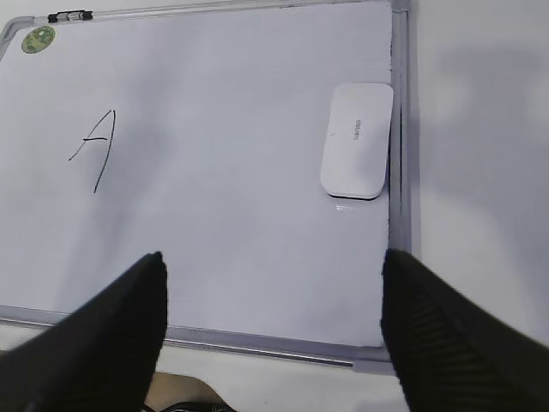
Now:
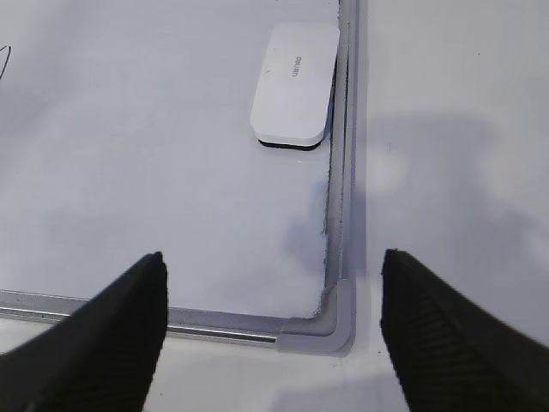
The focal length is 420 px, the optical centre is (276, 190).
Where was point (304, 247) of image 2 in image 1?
[371, 286]
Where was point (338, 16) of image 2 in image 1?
[390, 68]
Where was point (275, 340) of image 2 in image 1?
[352, 364]
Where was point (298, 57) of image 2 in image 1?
[358, 121]
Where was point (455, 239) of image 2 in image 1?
[500, 277]
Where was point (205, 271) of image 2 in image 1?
[292, 306]
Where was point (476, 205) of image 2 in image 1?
[519, 246]
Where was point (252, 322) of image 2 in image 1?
[333, 349]
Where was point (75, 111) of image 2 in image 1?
[175, 169]
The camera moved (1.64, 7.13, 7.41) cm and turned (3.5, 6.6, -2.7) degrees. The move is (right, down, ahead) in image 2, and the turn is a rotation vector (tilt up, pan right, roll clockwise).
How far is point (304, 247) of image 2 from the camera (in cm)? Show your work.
In image 1: (371, 286)
Lens distortion: small
With the camera's turn undone = (371, 286) rotated by (-3.5, -6.6, 2.7) degrees = (317, 315)
Parallax in y = 315 − 247 = 68 px
Pixels from centre = 315 − 190 = 125 px
Depth = (focal length × move down − pixels from centre × move ahead) ÷ parallax = (420 × 7.13 − 125 × 7.41) ÷ 68 = (2994.6 − 926.25) ÷ 68 = 2068.35 ÷ 68 = 30.4 cm
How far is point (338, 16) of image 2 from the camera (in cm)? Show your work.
In image 1: (390, 68)
Lens distortion: small
With the camera's turn undone = (390, 68) rotated by (-3.5, -6.6, 2.7) degrees = (343, 102)
Parallax in y = 102 − 16 = 86 px
Pixels from centre = 102 − 190 = -88 px
Depth = (focal length × move down − pixels from centre × move ahead) ÷ parallax = (420 × 7.13 − (-88) × 7.41) ÷ 86 = (2994.6 − (-652.08)) ÷ 86 = 3646.68 ÷ 86 = 42.4 cm
